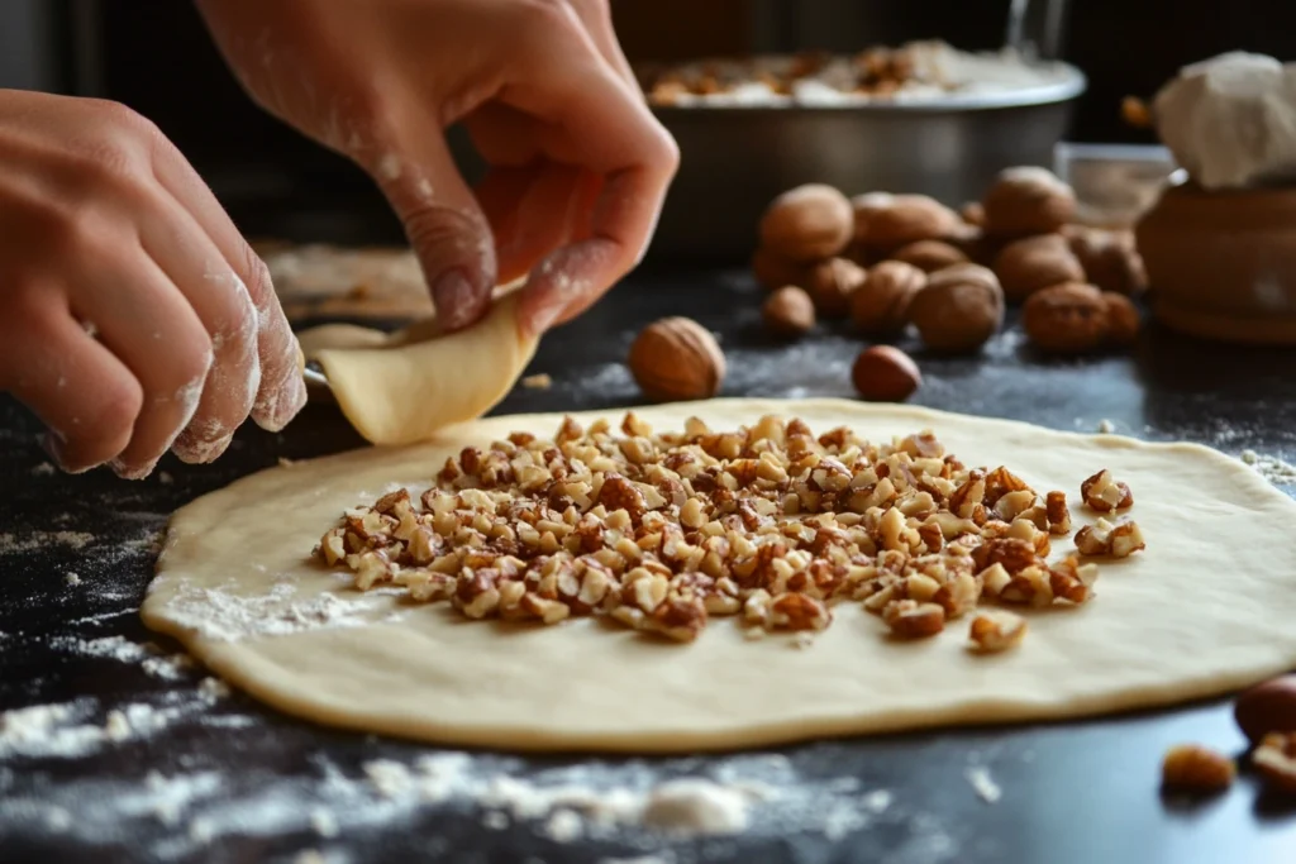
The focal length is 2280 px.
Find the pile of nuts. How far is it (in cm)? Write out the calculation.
Position in the image: (723, 530)
Endpoints: (328, 530), (1138, 543)
Apparent span = √((1138 − 328)² + (543 − 530)²) = 810 px
Actual span ≈ 27.6 cm
Depth = focal length × actual span / apparent span = 2280 × 27.6 / 810 = 77.7 cm
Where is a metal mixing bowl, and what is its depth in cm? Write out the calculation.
Position in the image: (846, 156)
Endpoints: (670, 191), (1071, 109)
Apparent span = √((1071 − 670)² + (191 − 109)²) = 409 px
Actual span ≈ 21.3 cm
Depth = focal length × actual span / apparent span = 2280 × 21.3 / 409 = 118.7 cm
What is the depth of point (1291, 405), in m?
0.934
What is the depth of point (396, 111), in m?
0.889
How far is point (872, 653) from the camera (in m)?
0.712
